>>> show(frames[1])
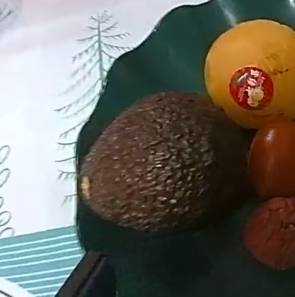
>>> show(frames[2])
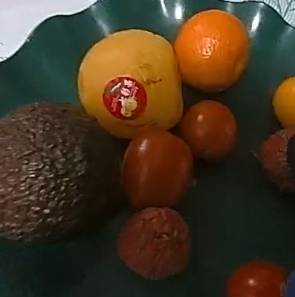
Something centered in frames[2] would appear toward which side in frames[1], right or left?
Right
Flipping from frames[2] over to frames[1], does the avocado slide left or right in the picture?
Right
